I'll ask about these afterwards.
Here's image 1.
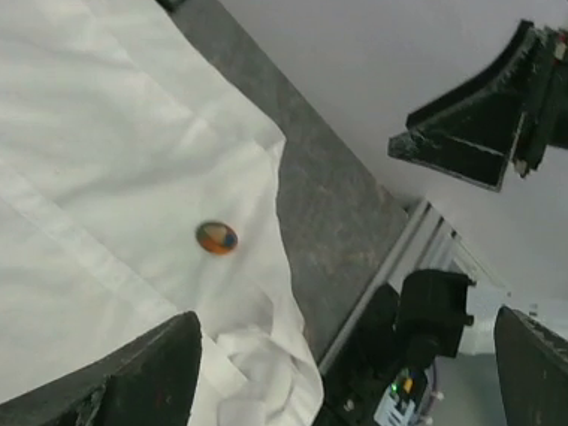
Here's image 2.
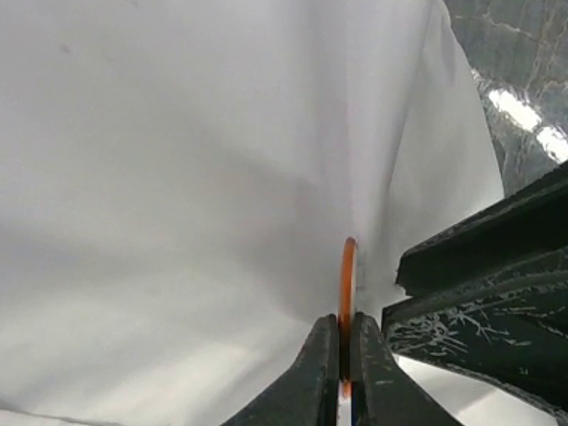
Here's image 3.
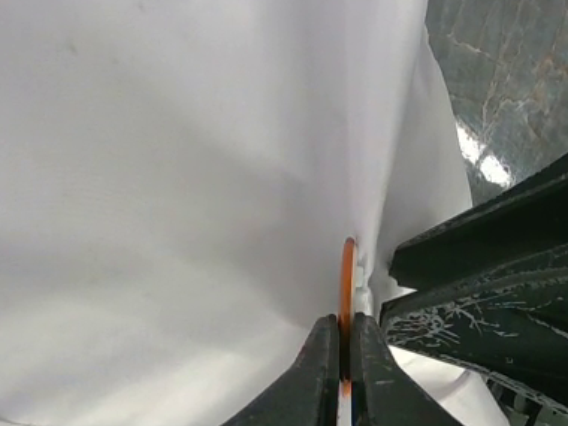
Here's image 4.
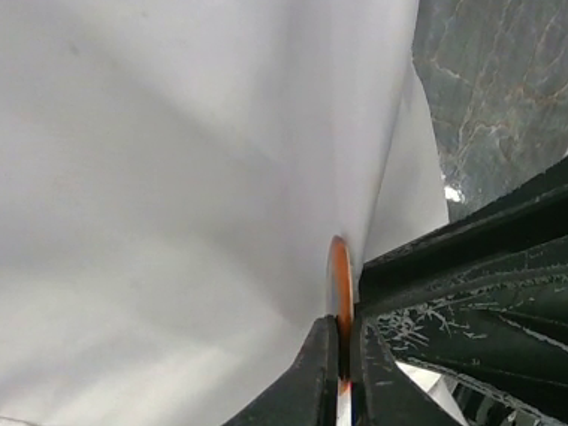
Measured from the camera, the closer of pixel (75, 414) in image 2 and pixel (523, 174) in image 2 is pixel (75, 414) in image 2.
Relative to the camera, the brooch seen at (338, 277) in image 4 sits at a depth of 14cm.
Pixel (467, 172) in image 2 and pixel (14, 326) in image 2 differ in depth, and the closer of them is pixel (14, 326) in image 2.
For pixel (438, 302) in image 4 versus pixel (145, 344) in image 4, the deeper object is pixel (145, 344) in image 4.
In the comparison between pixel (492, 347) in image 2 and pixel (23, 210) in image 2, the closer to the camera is pixel (492, 347) in image 2.
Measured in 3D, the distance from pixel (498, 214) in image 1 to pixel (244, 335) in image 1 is 48cm.
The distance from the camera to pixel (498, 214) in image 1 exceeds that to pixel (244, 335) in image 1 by 30cm.
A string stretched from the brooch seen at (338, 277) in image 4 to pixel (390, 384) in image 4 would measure 5cm.
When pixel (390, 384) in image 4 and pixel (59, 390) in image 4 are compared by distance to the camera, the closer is pixel (390, 384) in image 4.
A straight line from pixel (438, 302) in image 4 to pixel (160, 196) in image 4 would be 9cm long.
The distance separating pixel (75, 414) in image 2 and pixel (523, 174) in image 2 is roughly 21cm.
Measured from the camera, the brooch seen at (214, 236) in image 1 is 61cm away.
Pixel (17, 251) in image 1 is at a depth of 50cm.
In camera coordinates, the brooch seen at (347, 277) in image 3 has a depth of 14cm.
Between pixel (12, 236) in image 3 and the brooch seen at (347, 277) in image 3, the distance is 9cm.
